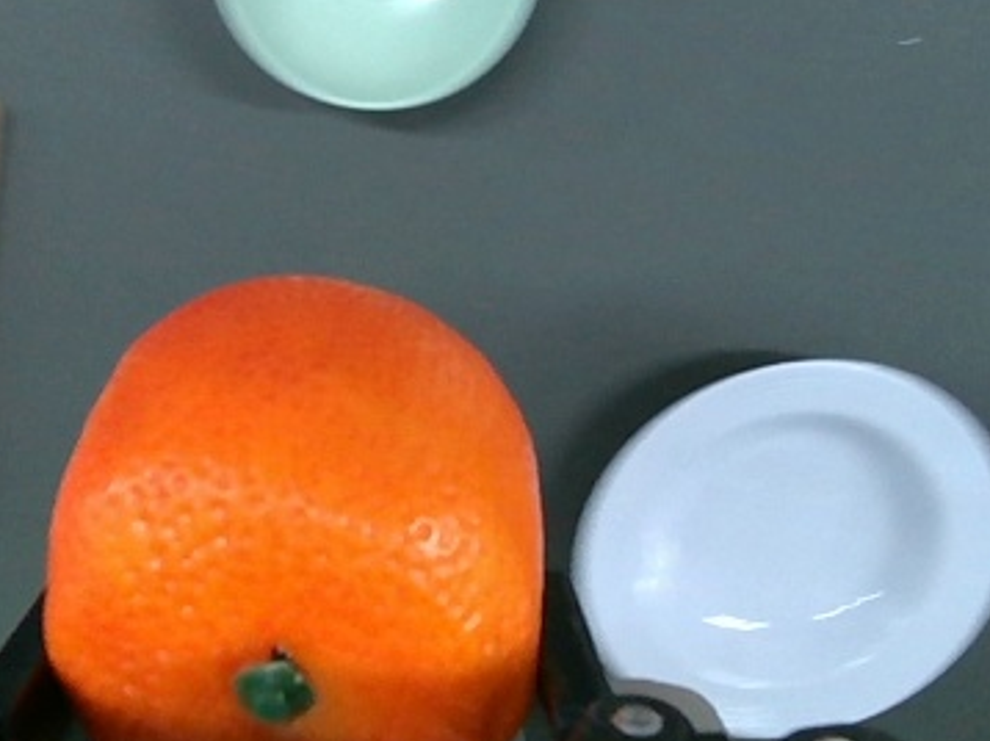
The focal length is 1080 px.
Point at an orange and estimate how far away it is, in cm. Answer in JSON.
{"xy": [294, 582], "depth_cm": 12.1}
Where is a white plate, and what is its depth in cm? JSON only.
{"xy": [797, 543], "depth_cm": 57.2}
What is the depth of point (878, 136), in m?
0.523
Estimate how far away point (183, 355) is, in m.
0.139
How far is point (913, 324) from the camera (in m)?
0.550
